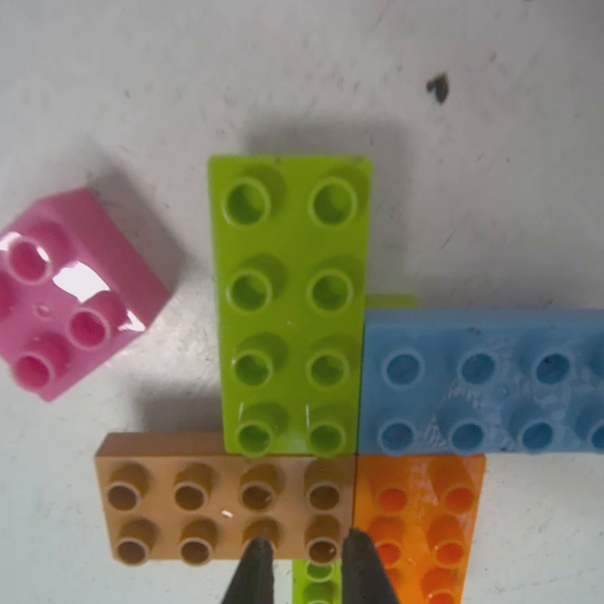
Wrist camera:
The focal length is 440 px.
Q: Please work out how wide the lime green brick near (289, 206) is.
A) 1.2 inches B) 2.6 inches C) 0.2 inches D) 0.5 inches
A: A) 1.2 inches
